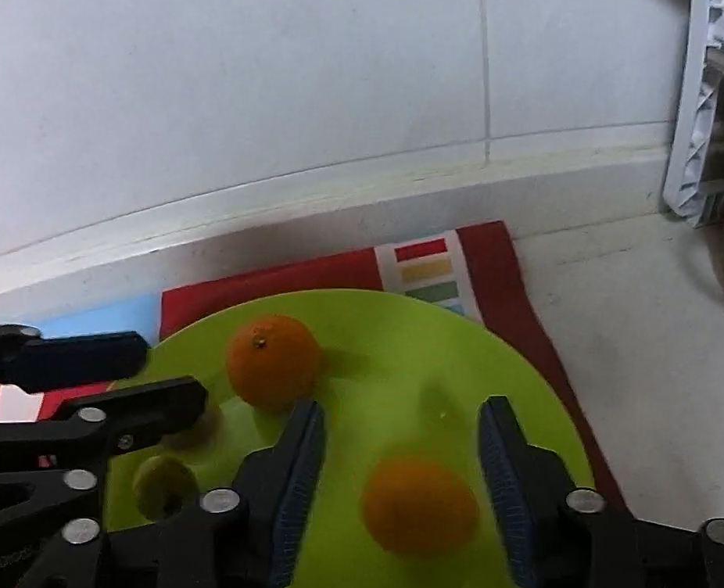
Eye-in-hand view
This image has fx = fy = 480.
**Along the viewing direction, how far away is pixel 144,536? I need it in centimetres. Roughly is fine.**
7 cm.

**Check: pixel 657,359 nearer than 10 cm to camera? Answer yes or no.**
No.

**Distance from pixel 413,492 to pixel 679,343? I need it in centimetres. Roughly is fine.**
16 cm.

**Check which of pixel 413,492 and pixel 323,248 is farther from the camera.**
Pixel 323,248.

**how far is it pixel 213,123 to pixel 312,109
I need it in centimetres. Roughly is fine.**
5 cm.

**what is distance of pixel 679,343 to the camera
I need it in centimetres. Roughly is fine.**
20 cm.

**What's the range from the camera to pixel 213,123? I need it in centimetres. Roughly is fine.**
23 cm.

